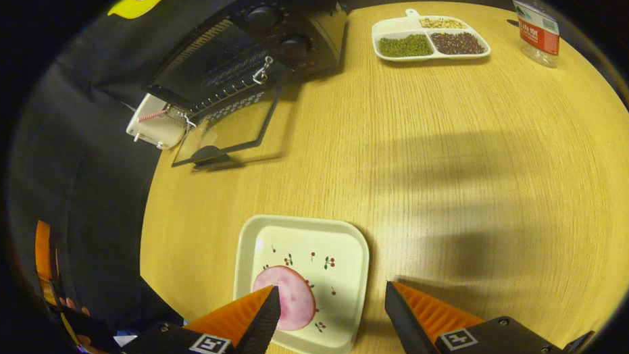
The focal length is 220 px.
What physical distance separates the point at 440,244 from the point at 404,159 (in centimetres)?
9.1

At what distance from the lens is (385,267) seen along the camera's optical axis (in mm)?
152

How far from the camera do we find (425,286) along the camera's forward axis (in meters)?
0.128

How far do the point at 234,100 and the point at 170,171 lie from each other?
30.4 cm

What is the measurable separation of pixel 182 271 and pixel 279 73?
0.386 metres

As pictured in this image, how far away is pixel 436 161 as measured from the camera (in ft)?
0.553

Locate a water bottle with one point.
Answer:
(536, 29)

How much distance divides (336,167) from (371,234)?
0.282 feet

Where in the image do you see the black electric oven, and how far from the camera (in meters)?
[244, 53], 0.347 meters

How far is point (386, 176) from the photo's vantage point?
18.8 cm

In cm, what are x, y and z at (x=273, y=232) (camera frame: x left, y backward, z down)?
(4.2, -20.9, 6.2)

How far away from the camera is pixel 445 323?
0.067 metres

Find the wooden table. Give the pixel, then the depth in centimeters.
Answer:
[467,174], 14.9 centimeters

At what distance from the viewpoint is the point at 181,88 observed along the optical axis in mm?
311

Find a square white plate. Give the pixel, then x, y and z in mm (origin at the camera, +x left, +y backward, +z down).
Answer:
(332,248), at (-14, -172, 68)

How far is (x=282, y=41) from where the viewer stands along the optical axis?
222mm

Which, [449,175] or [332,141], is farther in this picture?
[332,141]

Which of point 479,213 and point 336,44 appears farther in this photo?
point 336,44

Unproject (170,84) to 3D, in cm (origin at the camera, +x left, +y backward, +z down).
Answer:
(25.3, -28.5, -19.4)

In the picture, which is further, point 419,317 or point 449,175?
point 449,175

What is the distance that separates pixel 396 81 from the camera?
0.744 feet
